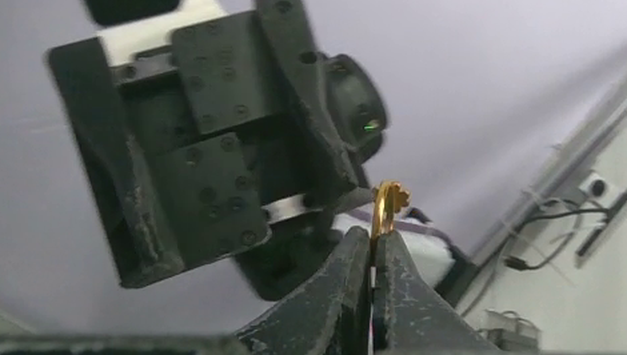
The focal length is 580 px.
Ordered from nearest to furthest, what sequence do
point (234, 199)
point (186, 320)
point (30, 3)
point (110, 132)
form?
1. point (110, 132)
2. point (234, 199)
3. point (30, 3)
4. point (186, 320)

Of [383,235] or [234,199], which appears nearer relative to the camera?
[383,235]

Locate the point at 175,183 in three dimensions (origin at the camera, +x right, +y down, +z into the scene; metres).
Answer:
(-0.054, 0.002, 0.244)

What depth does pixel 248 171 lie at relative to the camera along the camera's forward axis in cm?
25.2

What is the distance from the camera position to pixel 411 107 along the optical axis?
0.769 metres

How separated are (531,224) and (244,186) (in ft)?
2.150

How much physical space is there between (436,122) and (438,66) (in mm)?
76

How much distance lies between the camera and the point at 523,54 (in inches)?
30.10

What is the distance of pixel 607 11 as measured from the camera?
2.493 ft

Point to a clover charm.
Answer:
(387, 206)

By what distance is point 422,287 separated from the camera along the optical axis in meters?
0.101

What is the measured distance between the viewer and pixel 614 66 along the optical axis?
2.572 feet

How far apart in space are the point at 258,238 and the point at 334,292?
0.148 metres

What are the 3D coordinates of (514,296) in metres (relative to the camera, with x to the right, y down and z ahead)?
(0.358, 0.213, 0.987)

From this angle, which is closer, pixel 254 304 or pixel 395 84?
pixel 395 84

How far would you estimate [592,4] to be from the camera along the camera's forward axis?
0.755 m

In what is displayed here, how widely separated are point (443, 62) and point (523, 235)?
27.8 cm

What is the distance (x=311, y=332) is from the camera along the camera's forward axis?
0.083 m
